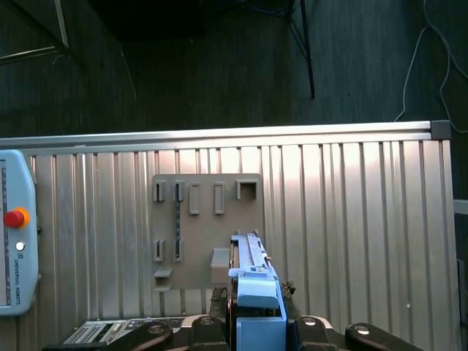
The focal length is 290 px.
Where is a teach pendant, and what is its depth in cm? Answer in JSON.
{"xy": [15, 242], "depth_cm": 50.5}
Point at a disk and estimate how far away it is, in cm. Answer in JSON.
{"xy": [255, 281], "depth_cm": 13.1}
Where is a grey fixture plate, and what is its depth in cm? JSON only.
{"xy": [208, 227], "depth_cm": 54.3}
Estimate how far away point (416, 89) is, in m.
1.37
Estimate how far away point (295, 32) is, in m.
1.34
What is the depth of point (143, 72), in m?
1.36
